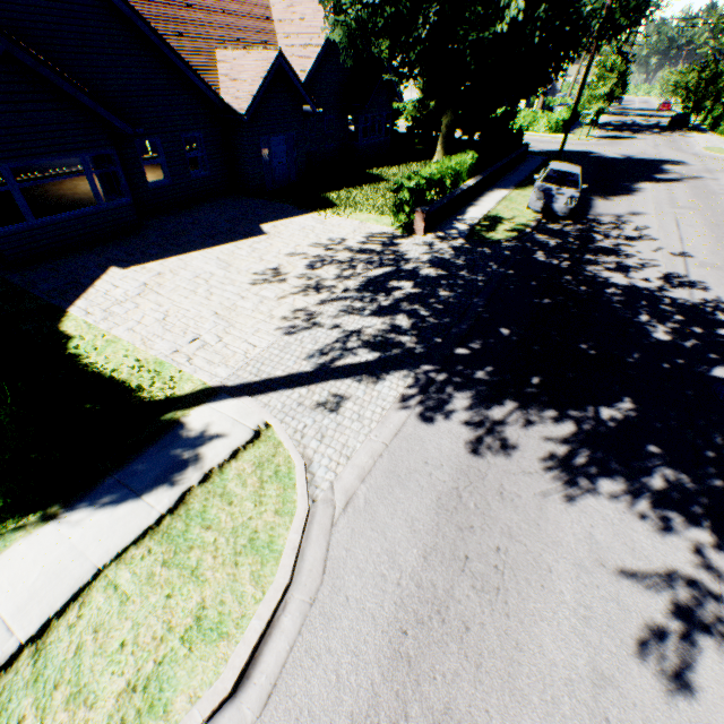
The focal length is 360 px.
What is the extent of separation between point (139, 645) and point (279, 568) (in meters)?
1.53

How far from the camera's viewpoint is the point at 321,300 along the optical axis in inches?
381

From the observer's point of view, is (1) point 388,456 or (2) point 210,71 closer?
(1) point 388,456

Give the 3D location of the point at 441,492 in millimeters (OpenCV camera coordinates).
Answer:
(1176, 1927, 5340)

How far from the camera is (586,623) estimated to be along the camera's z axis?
4.11 meters

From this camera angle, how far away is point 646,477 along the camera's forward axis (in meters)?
5.64

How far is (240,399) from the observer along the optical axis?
658 centimetres

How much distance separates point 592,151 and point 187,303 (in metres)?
35.7

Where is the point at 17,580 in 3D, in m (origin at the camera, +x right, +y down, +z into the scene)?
(-4.00, 2.54, 4.21)

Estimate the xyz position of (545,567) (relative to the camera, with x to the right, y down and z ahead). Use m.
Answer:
(2.32, 2.59, 4.57)

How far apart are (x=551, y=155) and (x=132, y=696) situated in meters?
34.9

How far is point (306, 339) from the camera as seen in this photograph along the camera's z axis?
8.21m

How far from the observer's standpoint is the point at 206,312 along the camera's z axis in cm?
902

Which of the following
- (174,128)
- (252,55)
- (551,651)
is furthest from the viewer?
(252,55)

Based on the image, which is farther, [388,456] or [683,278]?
[683,278]

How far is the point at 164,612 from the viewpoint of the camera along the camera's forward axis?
401 centimetres

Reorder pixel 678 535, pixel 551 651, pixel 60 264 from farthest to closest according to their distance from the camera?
pixel 60 264 → pixel 678 535 → pixel 551 651

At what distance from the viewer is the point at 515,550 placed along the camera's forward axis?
472cm

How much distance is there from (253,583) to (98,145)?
45.1ft

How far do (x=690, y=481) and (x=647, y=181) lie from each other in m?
24.1

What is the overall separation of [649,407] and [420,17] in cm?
1615

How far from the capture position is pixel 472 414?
657 centimetres

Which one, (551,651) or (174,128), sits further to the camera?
(174,128)
